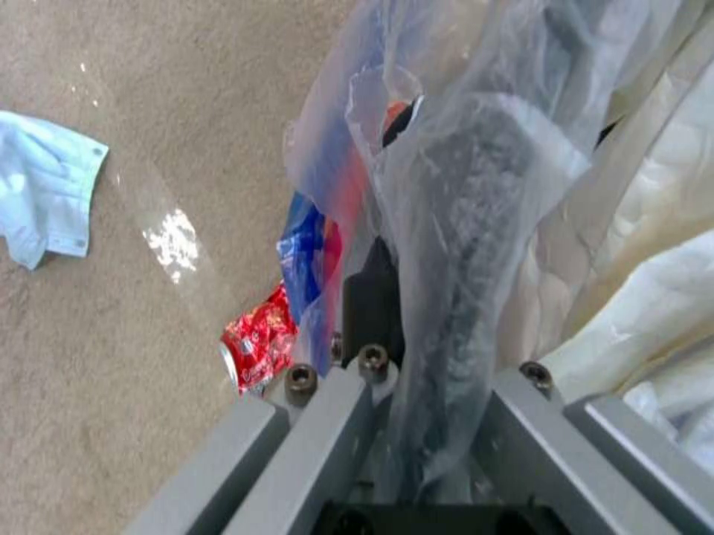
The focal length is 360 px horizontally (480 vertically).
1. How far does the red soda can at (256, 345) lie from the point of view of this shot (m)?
around 0.362m
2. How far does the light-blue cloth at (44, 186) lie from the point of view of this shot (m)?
around 0.328m
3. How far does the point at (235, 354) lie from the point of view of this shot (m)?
around 0.356m
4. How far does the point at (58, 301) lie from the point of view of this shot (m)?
around 0.347m
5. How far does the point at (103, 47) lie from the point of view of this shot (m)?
around 0.360m
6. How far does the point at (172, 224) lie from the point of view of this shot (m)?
around 0.372m
